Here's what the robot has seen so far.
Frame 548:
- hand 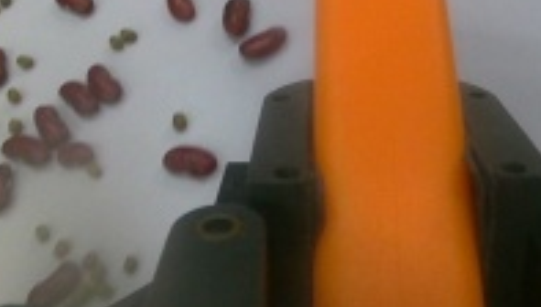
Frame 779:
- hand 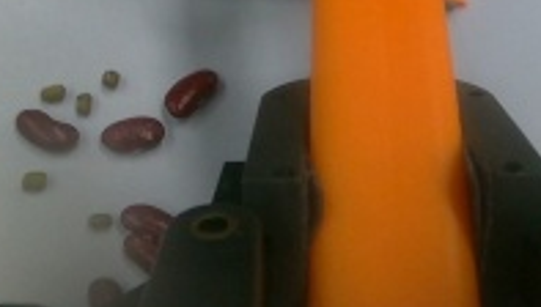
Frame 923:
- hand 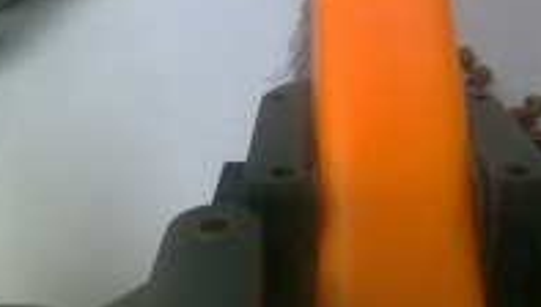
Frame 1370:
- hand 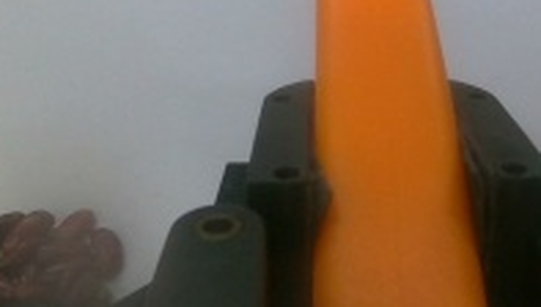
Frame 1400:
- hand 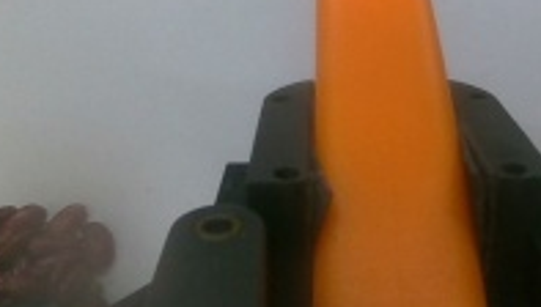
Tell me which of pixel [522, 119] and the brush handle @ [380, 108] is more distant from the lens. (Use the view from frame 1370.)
The farther one is pixel [522, 119].
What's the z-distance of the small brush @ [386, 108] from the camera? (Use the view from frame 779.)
7.2 cm or so.
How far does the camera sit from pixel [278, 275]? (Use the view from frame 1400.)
8.0 cm or so.
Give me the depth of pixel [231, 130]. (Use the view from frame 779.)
About 16.2 cm.
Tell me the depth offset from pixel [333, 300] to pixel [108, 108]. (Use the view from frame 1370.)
Just about 15.7 cm.
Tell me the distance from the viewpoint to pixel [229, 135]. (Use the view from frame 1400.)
21.5 cm, roughly.
